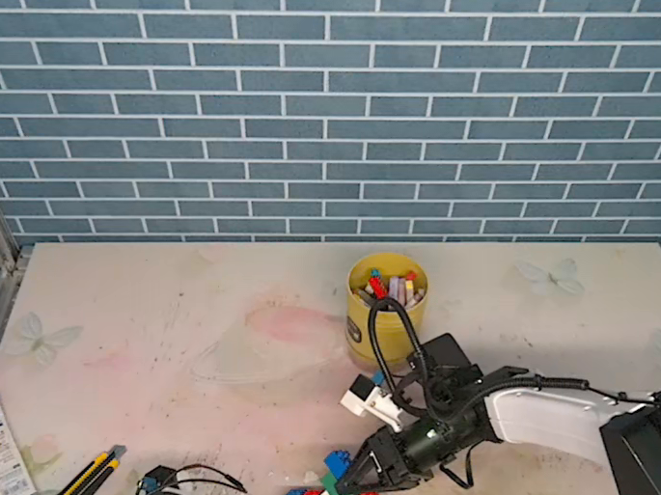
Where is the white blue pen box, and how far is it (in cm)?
(4, 463), 95.9 cm
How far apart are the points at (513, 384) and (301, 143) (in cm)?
55.9
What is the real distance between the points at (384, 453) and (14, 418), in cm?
54.9
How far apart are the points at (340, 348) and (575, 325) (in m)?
0.383
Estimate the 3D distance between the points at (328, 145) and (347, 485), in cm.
52.9
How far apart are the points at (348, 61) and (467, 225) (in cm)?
38.2
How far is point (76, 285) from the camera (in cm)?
119.4
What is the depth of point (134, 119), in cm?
106.9
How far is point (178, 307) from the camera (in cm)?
115.5
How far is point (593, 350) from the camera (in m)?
1.114
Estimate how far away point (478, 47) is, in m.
0.980
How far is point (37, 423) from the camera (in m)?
1.012
